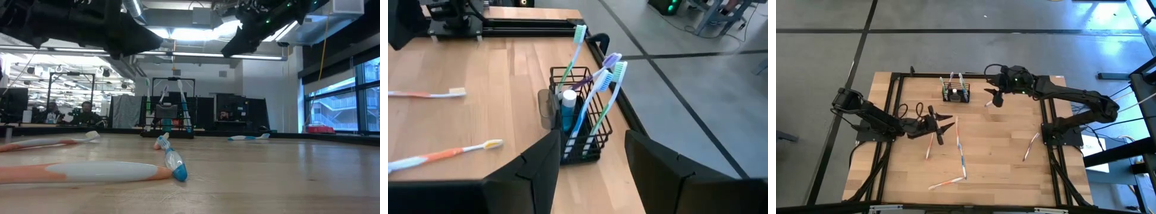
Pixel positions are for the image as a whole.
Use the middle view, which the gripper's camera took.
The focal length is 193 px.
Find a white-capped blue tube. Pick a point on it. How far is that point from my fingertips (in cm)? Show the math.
Where the fingertips would meet: pixel (595, 138), depth: about 10.9 cm
White-capped blue tube: pixel (569, 110), depth: about 32.8 cm
Forward = object depth - fingertip depth = 32.8 - 10.9 = 21.9 cm
Right of the fingertips: about -2.4 cm
Down from the fingertips: about -1.0 cm
Straight-line distance = sqrt(forward^2 + right^2 + down^2) = sqrt(21.9^2 + (-2.4)^2 + (-1.0)^2) = 22.1 cm
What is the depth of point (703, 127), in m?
1.622
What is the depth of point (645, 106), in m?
1.663
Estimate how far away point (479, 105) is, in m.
0.392
